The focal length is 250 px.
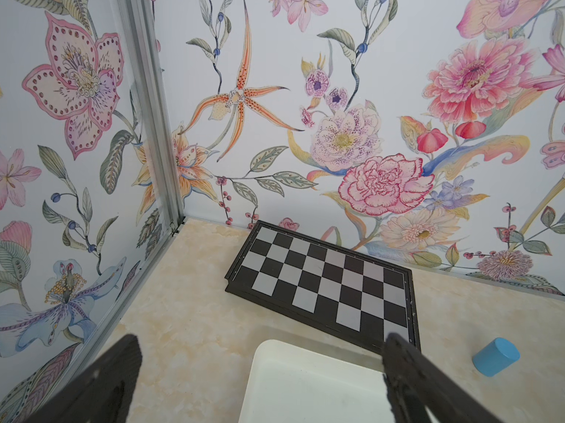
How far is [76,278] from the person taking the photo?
1.155 feet

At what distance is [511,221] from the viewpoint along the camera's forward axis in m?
0.491

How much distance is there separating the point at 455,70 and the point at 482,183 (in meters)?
0.197

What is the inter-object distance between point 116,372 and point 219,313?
358 mm

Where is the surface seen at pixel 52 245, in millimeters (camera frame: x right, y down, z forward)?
(-306, 42, 306)

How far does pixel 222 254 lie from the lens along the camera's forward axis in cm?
50.7

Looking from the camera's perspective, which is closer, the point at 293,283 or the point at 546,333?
the point at 293,283

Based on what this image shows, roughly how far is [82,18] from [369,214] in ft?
1.784

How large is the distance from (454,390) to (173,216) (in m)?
0.595

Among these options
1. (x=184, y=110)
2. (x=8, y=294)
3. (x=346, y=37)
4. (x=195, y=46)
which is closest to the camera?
(x=8, y=294)

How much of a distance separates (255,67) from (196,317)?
0.396 metres

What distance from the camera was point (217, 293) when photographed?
440 mm

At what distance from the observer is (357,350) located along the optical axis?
404 millimetres

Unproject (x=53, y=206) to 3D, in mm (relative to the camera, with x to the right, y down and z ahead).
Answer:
(-297, -6, 297)

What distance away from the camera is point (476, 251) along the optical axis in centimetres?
54.1

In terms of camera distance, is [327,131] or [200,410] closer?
[200,410]

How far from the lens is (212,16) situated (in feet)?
1.192

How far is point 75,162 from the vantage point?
31.5 cm

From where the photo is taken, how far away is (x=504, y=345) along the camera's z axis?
1.251 feet

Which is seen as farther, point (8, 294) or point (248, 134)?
point (248, 134)

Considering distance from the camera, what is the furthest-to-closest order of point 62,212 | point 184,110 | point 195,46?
point 184,110 > point 195,46 > point 62,212

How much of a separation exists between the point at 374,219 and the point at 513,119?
250 mm

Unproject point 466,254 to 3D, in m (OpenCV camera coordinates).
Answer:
(0.381, 0.084, 0.550)
